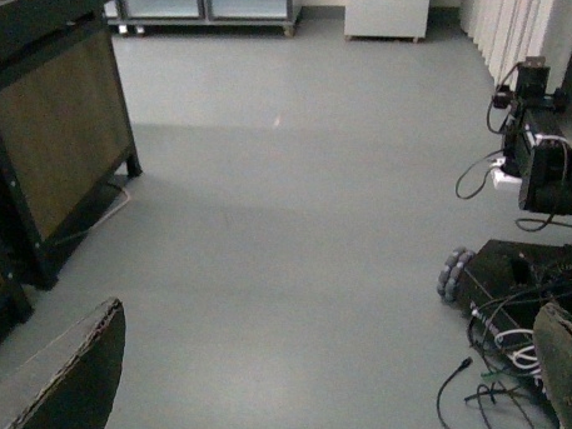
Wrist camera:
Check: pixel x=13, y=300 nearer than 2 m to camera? yes
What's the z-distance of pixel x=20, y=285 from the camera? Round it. roughly 1.22 m
